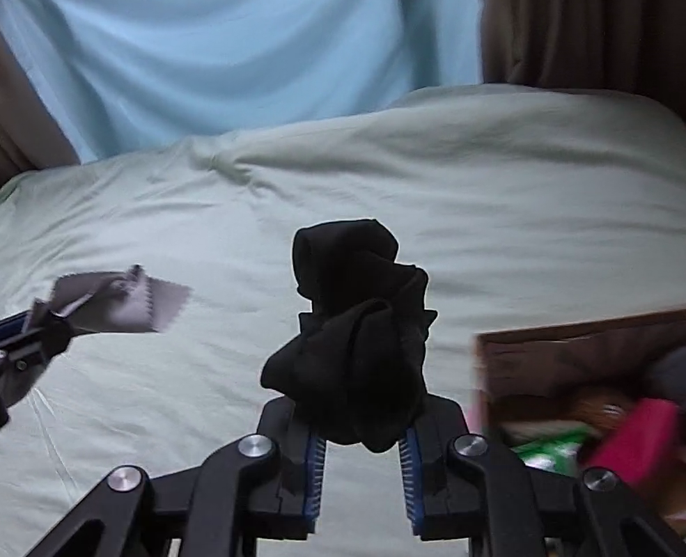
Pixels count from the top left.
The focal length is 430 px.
What's the distance to the spot at pixel (497, 190) from the camera position (cm)? No need to be exact.
approx. 54 cm
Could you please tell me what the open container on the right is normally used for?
Holding or storing items
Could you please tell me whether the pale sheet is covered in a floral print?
No, it's plain.
Which of the box at (559, 343) and the spot at pixel (586, 252) is at the greater distance from the camera?
the spot at pixel (586, 252)
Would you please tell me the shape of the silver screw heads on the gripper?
Round
